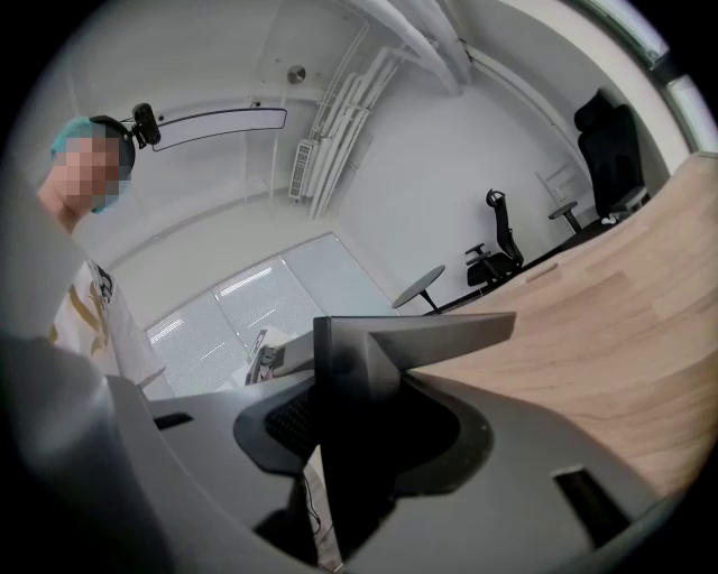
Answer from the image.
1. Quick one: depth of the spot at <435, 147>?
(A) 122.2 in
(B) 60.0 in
B
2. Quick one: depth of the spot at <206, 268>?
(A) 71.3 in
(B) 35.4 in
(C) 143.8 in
A
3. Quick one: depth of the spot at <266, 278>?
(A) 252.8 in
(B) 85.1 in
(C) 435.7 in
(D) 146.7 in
B
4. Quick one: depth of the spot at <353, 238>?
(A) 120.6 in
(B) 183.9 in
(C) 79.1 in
A
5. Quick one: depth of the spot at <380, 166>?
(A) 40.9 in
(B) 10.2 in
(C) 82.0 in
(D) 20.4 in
C
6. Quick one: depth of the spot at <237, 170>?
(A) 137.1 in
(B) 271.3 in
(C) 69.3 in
C
